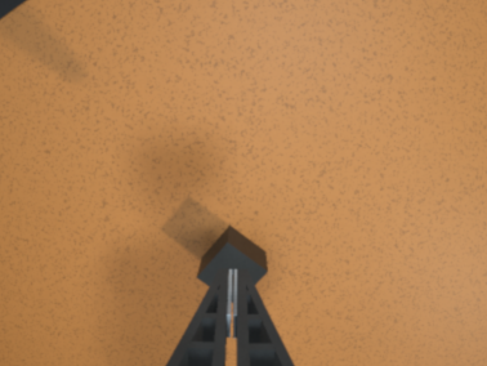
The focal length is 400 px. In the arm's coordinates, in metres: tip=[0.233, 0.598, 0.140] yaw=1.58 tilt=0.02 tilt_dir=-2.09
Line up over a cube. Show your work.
Cube: pixel (232, 257)
Where the gripper would land: (238, 197)
Gap right in the image ≈ -0.003 m
Gap up in the image ≈ -0.032 m
Image right, in the arm's axes = (cos(yaw), sin(yaw)) = (cos(1.58), sin(1.58)) = (-0.009, 1.000)
Image up, in the arm's axes = (-sin(yaw), cos(yaw)) = (-1.000, -0.009)
Move = gap right · image right + gap up · image up = -0.003 · (-0.009, 1.000) + (-0.032) · (-1.000, -0.009) = (0.032, -0.003) m
Goal = tip + move = (0.233, 0.598) + (0.032, -0.003) = (0.265, 0.595) m
Distance to move = √(0.032² + (-0.003)²) = 0.032 m
Already lined up (within 0.02 m)? 0.032 ≥ 0.02, so no
